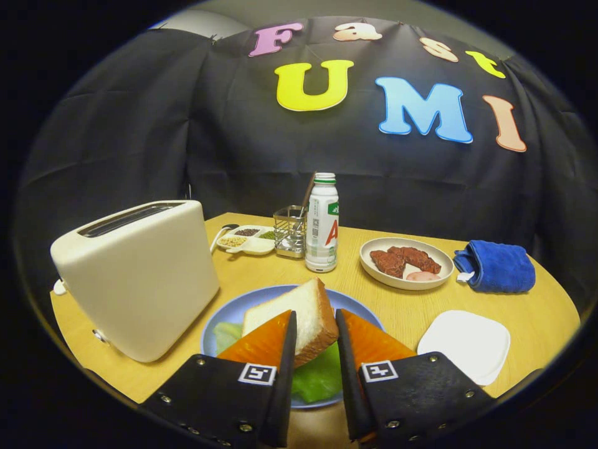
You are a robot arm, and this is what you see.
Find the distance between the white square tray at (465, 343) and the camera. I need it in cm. 15.1 centimeters
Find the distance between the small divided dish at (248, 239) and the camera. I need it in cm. 53.4 centimeters
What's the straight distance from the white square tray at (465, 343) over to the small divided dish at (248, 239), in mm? 537 millimeters
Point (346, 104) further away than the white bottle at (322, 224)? Yes
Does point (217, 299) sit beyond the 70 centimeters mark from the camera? No
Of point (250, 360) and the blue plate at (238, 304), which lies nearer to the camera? Point (250, 360)
